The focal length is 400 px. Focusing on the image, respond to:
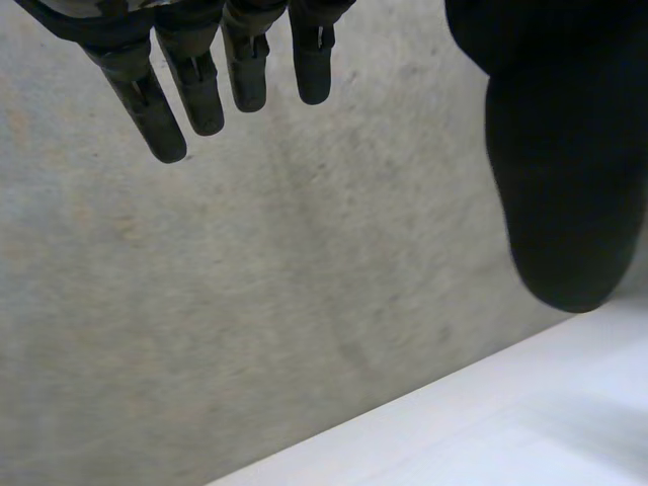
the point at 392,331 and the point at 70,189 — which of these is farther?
the point at 392,331

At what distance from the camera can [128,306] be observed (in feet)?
1.915

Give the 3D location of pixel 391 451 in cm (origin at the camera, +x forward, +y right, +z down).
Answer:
(52.4, 8.8, 27.1)

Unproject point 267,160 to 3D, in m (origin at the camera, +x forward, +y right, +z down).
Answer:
(0.660, -0.095, -0.143)

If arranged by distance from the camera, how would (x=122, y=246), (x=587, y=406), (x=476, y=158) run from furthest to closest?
(x=476, y=158)
(x=122, y=246)
(x=587, y=406)

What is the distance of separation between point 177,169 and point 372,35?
432 mm

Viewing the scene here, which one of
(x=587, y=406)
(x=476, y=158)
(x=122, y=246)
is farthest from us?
(x=476, y=158)

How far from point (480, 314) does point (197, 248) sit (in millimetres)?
525

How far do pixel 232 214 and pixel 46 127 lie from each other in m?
0.290

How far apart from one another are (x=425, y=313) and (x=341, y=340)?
16.6 centimetres

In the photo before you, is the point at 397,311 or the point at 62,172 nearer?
the point at 62,172

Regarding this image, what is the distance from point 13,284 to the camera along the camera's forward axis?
0.545 meters

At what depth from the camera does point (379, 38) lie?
0.736 m

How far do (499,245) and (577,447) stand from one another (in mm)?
425

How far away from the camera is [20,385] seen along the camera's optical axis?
1.768 ft

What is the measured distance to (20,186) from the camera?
55.5cm

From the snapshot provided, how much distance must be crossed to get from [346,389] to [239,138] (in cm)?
45.3

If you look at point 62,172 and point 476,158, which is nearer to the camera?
point 62,172

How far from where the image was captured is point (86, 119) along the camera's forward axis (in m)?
0.585

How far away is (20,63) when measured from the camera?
56.5 cm

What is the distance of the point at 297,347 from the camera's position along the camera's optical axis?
2.132ft

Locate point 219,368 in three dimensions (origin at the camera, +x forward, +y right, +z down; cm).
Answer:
(61.3, -16.4, 18.8)

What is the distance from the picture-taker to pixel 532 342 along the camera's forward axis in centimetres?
73.6
